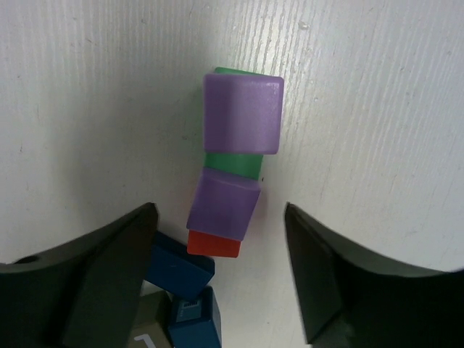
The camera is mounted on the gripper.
A grasp on the lilac cube at (x=242, y=103) requires a jaw opening of about 29 mm.
The vector from the lilac cube at (x=242, y=103) to the red block at (x=205, y=244) has a length of 86 mm.
The camera is separated from the red block at (x=205, y=244) by 159 mm.
Relative to the camera, the green block at (x=245, y=166) sits at a depth of 144 mm.
From the viewpoint of this photo, the lilac cube at (x=242, y=103) is 105 mm away.
